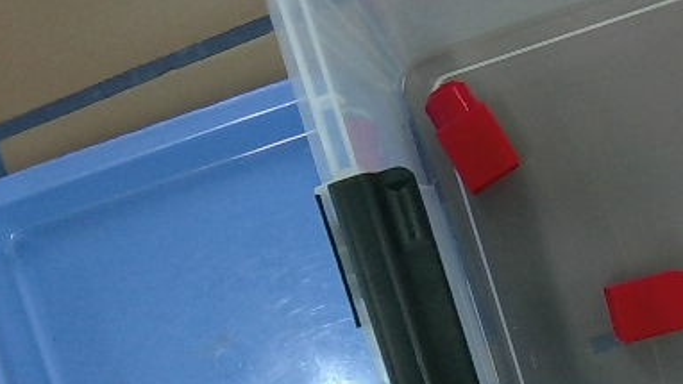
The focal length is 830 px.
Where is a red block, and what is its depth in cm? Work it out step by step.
Position in the image: (658, 304)
Endpoints: (658, 273), (672, 330)
Size in the image = √((672 - 658)² + (330 - 273)²) = 59 px
True size ≈ 3.1 cm
Depth = focal length · true size / size in the image = 830 · 3.1 / 59 = 43.6 cm
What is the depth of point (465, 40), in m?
0.470
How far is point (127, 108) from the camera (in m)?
0.489
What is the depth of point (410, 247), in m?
0.315
